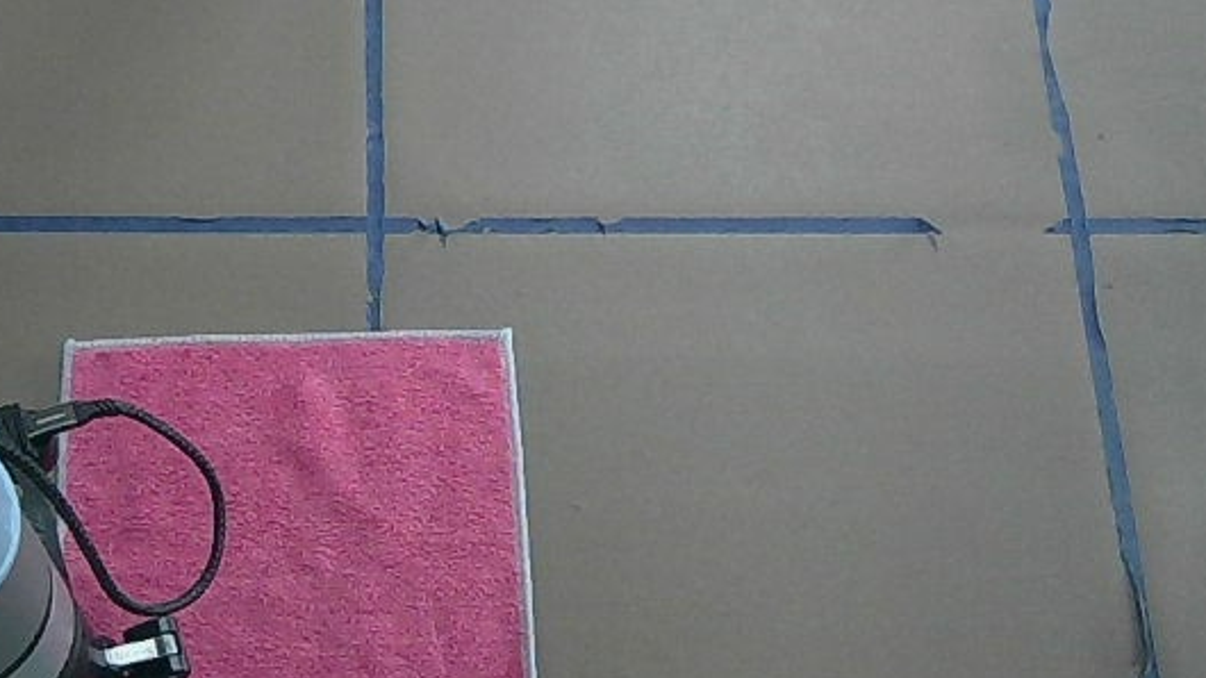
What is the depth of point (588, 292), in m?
0.889
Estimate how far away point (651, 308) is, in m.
0.882
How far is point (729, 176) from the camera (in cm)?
90.8
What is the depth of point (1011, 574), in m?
0.828
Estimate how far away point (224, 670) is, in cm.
80.3
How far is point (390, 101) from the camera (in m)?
0.929
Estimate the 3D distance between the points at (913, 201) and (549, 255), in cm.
21.1
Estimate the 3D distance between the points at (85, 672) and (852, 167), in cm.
53.6
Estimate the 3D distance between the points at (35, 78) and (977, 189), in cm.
54.9
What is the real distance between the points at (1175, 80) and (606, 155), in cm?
34.0
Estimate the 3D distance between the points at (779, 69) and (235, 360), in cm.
36.5
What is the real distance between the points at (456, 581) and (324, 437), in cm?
10.4
